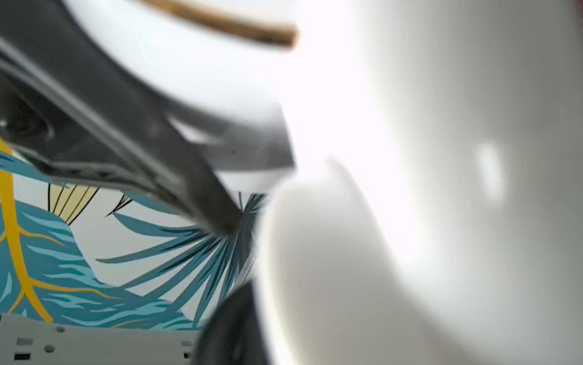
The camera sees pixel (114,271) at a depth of 0.658 m.
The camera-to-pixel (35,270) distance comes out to 0.613 m.
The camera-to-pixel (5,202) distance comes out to 0.560 m.
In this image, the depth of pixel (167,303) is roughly 0.720 m.
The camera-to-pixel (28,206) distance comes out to 0.572 m.
